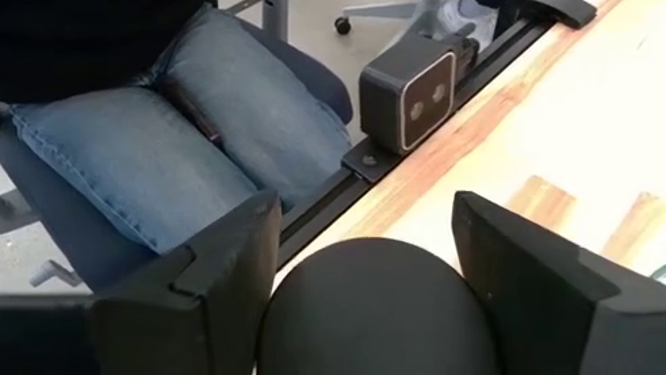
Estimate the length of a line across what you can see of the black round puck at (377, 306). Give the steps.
True size ≈ 4.0 cm
Edges: (270, 306), (479, 306)
Size in pixels = 479 - 270 = 209 px
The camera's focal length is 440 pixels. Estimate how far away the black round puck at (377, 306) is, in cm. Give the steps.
Depth = focal length · true size / size in pixels = 440 · 4.0 / 209 = 8.4 cm
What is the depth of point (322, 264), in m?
0.088
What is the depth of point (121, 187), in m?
0.534
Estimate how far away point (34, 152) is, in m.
0.631
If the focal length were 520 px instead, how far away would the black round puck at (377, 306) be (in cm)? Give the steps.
Depth = focal length · true size / size in pixels = 520 · 4.0 / 209 = 10.0 cm
